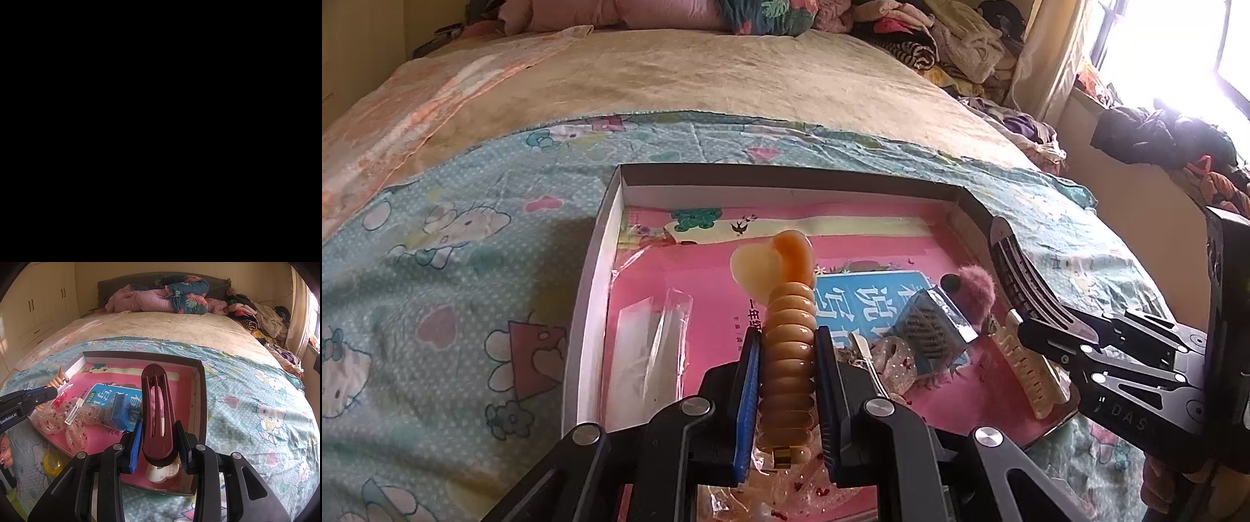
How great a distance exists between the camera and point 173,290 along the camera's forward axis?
800 mm

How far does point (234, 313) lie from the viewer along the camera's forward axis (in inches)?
41.24

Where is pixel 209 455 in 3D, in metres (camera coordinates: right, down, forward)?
(0.031, 0.039, 0.065)

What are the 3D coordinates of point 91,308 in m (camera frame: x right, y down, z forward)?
(-1.401, -1.760, 1.803)

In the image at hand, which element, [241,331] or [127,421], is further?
[241,331]

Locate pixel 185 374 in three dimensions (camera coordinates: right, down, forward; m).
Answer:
(0.055, -0.038, 0.246)

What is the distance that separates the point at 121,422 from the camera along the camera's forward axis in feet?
0.491

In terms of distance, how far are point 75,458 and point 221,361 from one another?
35.9cm

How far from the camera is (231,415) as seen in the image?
0.173m

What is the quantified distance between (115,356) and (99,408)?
15.2cm

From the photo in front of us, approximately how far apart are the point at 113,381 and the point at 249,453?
0.273m

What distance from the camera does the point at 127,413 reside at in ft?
0.541

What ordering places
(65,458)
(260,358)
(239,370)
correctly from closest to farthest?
(65,458)
(239,370)
(260,358)

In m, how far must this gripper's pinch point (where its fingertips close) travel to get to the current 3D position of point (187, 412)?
0.073

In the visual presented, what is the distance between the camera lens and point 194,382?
0.232 meters

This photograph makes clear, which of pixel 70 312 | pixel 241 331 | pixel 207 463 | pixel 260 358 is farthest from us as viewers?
pixel 70 312

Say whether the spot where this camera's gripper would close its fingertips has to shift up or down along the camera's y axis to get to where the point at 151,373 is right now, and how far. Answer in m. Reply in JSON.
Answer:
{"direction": "up", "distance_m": 0.060}

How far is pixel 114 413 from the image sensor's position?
0.146 meters

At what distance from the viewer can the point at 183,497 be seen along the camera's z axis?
98mm

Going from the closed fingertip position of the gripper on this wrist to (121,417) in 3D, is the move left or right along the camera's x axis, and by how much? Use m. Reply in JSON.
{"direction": "left", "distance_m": 0.047}

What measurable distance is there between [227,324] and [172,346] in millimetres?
722

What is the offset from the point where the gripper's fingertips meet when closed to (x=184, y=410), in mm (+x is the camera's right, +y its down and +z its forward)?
(39, -9, 59)

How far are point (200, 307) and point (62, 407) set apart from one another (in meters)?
1.148

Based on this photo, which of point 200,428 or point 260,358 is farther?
point 260,358

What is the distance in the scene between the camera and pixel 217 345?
402mm

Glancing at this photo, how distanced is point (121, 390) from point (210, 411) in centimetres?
15.9

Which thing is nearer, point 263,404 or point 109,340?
point 263,404
